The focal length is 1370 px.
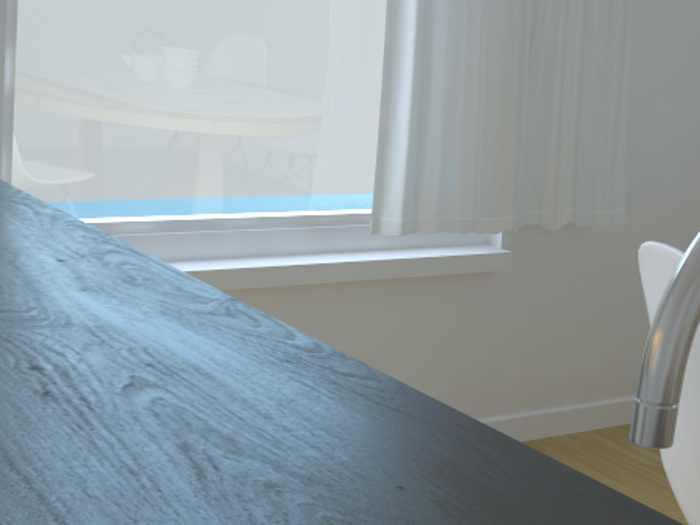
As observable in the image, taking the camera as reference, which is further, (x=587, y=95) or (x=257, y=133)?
(x=587, y=95)

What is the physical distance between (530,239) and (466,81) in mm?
549

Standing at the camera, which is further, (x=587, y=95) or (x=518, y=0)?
(x=587, y=95)

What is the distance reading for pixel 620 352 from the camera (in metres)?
3.91

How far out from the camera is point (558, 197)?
139 inches

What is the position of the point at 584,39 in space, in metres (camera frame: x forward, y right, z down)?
(3.49, 0.61, -0.58)

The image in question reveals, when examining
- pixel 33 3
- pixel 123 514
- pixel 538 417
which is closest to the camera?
pixel 123 514

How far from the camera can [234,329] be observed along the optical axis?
3.37 ft

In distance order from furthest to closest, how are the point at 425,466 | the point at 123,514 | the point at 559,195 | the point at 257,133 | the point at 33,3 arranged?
the point at 559,195 → the point at 257,133 → the point at 33,3 → the point at 425,466 → the point at 123,514

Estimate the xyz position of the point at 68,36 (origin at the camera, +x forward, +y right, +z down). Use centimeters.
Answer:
(301, -60, -49)

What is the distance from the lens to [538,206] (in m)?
3.53

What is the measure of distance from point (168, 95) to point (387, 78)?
0.52m

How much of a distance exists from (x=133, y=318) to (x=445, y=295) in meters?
2.54

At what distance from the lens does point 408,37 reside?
3248 millimetres

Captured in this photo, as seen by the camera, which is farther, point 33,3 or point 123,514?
point 33,3

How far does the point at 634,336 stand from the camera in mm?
3925

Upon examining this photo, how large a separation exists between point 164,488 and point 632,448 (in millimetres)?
3198

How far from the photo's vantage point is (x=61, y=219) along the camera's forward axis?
141 centimetres

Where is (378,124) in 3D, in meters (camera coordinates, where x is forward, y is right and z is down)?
(3.45, 0.07, -0.35)

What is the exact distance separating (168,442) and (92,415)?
62 millimetres

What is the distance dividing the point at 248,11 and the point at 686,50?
1337 millimetres

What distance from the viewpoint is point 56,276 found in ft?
3.81

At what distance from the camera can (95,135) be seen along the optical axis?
3086 mm
